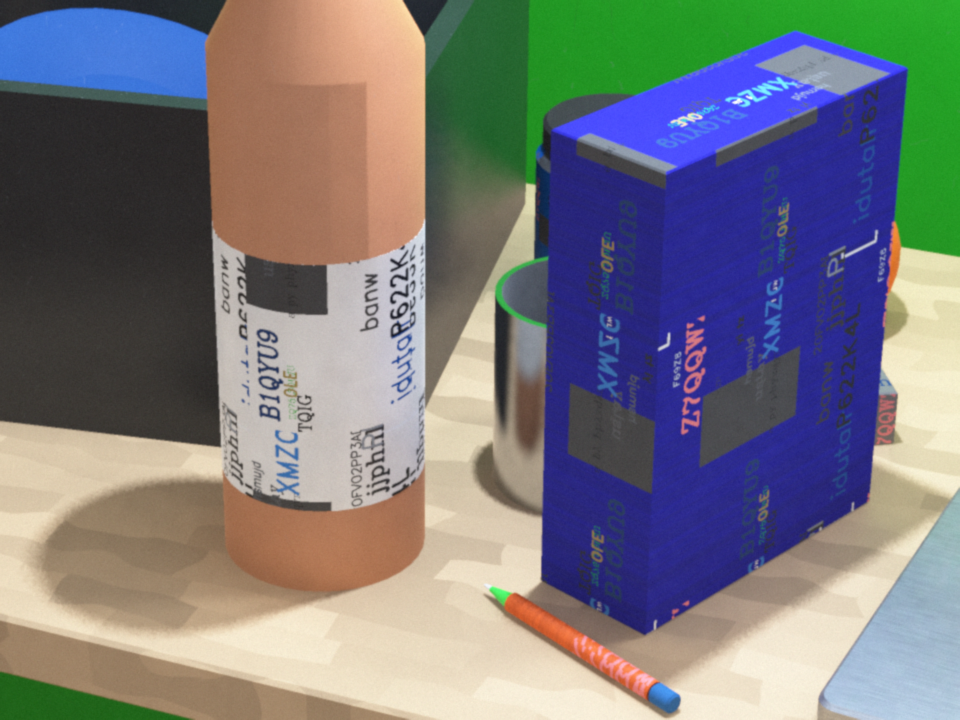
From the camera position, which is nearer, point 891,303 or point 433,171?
point 433,171

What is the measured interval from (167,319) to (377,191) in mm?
197

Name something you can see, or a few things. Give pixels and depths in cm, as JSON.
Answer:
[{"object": "pen", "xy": [588, 650], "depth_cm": 110.2}]

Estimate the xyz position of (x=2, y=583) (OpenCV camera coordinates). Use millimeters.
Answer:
(-204, 96, 1156)

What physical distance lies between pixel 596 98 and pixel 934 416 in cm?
23.8

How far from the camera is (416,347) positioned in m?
1.13

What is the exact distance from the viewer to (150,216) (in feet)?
3.97

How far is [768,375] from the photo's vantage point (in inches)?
44.28

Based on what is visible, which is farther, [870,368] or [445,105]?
[445,105]

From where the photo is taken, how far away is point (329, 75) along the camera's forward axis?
104.4cm

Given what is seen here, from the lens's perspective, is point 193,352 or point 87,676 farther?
point 193,352

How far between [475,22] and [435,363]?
0.548 feet

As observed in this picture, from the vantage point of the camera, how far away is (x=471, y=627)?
112.9cm

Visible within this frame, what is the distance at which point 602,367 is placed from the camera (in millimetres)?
1087

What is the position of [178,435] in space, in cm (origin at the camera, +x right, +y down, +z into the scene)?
(-14.1, 3.5, 126.3)

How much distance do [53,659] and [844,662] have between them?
1.079 ft

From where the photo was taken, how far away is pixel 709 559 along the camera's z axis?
114.0 centimetres

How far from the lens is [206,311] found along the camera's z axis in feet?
4.03
